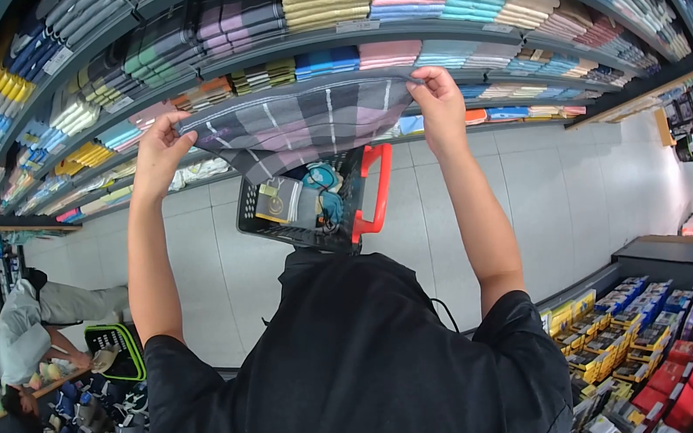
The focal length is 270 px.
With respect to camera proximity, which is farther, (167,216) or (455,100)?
(167,216)

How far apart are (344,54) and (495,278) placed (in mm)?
704

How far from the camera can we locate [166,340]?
0.946ft

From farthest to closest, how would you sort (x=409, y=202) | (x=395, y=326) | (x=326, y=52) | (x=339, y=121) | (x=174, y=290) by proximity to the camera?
(x=409, y=202)
(x=326, y=52)
(x=339, y=121)
(x=174, y=290)
(x=395, y=326)

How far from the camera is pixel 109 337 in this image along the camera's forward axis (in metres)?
1.39

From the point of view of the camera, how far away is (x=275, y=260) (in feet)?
5.05

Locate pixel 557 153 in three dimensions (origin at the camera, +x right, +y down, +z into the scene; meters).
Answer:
(1.689, -0.495, 1.609)

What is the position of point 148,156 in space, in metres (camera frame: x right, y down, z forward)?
(-0.250, -0.076, 0.265)

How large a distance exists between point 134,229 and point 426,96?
42.4 centimetres

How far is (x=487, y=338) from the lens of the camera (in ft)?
0.93

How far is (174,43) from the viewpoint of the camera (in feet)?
1.27

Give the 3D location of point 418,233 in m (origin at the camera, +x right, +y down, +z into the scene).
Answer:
(0.438, 0.101, 1.595)

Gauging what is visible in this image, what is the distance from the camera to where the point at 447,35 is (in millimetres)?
604

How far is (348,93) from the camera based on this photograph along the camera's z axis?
0.34 m

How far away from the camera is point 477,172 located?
33.9 cm

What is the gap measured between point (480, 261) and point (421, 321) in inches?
6.02

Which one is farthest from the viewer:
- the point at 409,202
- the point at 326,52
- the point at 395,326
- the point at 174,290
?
the point at 409,202

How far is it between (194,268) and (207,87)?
1.37m

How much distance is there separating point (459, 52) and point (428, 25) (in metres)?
0.23

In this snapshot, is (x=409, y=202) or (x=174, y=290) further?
(x=409, y=202)

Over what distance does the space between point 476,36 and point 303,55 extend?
0.52 m

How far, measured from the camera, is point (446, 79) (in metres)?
0.31
